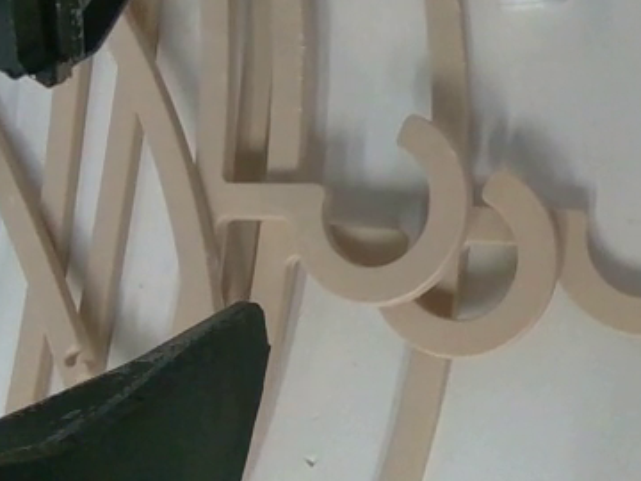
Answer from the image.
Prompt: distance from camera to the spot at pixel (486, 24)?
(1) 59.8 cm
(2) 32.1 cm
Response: 2

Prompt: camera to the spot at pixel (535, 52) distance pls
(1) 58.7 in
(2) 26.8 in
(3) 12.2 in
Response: 3

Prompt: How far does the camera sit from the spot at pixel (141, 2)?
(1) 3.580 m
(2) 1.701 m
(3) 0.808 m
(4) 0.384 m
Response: 4

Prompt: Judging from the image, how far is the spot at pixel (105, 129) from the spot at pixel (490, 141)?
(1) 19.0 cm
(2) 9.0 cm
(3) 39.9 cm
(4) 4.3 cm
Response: 1

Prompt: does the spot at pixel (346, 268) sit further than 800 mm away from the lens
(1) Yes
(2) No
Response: 2

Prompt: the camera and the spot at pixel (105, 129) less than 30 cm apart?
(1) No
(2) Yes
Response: 1

